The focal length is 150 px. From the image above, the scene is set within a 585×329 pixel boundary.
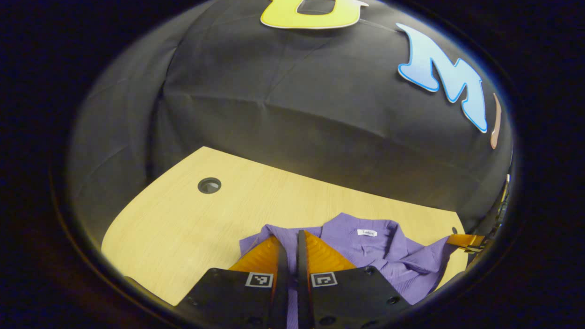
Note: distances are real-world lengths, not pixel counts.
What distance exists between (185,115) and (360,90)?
0.662 metres

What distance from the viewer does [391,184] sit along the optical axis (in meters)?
0.379

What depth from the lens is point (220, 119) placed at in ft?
1.478

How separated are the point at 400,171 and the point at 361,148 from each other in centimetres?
14.7

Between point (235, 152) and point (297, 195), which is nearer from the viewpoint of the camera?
point (297, 195)

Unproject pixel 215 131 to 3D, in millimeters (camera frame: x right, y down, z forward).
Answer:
(-280, -139, 480)

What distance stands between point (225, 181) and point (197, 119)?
0.358m

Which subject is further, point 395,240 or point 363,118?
point 363,118

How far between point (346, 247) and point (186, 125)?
74.5cm

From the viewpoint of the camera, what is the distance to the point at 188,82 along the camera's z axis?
41.5 cm

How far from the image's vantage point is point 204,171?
358 mm

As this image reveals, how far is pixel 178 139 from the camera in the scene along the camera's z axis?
58.6 cm

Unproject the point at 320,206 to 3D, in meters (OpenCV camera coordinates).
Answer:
(0.064, 0.112, 0.332)

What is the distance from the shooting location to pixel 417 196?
0.368 meters

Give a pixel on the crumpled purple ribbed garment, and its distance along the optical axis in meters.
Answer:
(395,261), 0.194 meters

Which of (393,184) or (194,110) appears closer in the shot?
(393,184)

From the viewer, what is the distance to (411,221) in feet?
1.034

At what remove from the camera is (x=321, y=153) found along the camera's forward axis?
0.396 m
